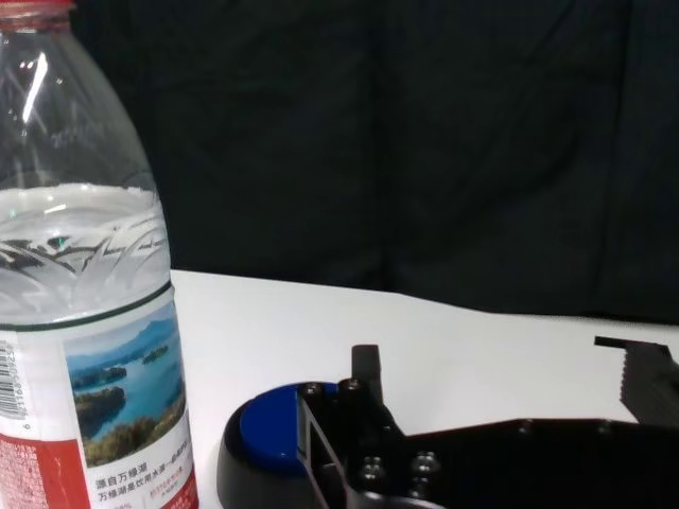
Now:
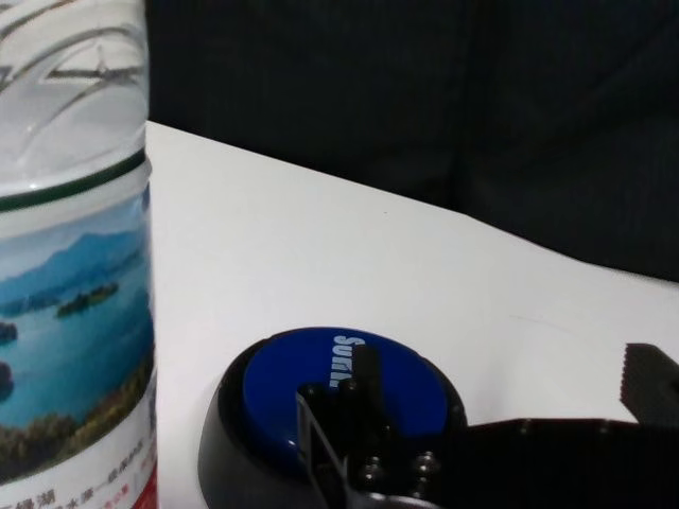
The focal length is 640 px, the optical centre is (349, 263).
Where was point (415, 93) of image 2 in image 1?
[340, 208]
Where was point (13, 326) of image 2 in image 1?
[124, 369]
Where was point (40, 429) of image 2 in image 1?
[138, 425]
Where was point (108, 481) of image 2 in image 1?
[172, 462]
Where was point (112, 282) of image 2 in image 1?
[165, 345]
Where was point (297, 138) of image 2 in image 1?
[255, 258]
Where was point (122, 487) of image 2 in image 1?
[179, 467]
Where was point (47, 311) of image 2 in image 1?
[138, 360]
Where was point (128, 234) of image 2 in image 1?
[169, 320]
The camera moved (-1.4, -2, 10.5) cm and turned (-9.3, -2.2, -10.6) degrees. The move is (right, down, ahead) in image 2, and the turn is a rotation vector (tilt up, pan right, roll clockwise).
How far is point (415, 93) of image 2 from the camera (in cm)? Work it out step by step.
Match in image 1: (340, 208)
Lens distortion: small
Without the rotation = (340, 208) rotated by (9.3, 2.2, 10.6) degrees = (385, 103)
Disparity in x = 385 - 415 = -30 px
Pixels from centre = 385 - 349 = 36 px
Depth = (focal length * move right - pixels from centre * move ahead) / disparity = (640 * (-1.4) - 36 * 10.5) / (-30) = (-896 - 378) / (-30) = -1274 / (-30) = 42.5 cm
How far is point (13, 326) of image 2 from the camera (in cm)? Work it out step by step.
Match in image 1: (124, 369)
Lens distortion: small
Without the rotation = (124, 369) rotated by (9.3, 2.2, 10.6) degrees = (147, 224)
Disparity in x = 147 - 13 = 134 px
Pixels from centre = 147 - 349 = -202 px
Depth = (focal length * move right - pixels from centre * move ahead) / disparity = (640 * (-1.4) - (-202) * 10.5) / 134 = (-896 - (-2121)) / 134 = 1225 / 134 = 9.1 cm
